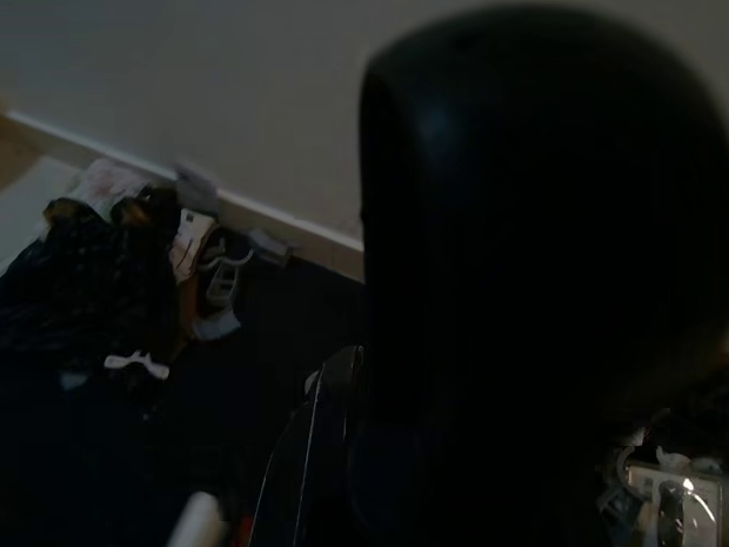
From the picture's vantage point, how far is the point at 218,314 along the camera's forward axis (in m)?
0.761

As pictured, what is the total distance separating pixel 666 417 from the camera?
60.0 cm

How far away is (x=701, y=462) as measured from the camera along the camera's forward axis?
1.903 feet

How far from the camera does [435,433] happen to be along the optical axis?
7.1 centimetres

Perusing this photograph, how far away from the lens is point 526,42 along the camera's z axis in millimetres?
83

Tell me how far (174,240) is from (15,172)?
42.8 centimetres

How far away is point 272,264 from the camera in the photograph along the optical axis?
822 mm

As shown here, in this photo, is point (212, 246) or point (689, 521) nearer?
point (689, 521)

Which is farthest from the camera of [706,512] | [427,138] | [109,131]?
[109,131]

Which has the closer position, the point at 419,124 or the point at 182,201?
the point at 419,124

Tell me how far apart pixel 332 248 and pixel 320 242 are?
0.022 m

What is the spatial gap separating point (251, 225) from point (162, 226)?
14.0 cm

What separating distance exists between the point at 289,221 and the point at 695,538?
2.147 ft

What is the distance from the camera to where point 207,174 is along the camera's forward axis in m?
0.793

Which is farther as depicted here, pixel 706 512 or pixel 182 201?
pixel 182 201

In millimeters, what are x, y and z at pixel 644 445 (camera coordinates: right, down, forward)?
(337, 207, 575)

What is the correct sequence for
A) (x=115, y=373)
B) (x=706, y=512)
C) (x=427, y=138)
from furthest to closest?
(x=115, y=373) > (x=706, y=512) > (x=427, y=138)

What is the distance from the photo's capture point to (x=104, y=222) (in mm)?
732

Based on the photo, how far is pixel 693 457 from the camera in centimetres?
58.3

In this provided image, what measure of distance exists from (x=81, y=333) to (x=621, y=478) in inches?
28.89

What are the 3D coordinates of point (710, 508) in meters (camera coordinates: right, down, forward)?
(0.372, 0.253, 0.517)

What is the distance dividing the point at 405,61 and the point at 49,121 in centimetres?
102.5

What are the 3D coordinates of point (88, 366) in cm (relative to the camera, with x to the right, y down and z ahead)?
(-39.9, 13.4, 69.2)
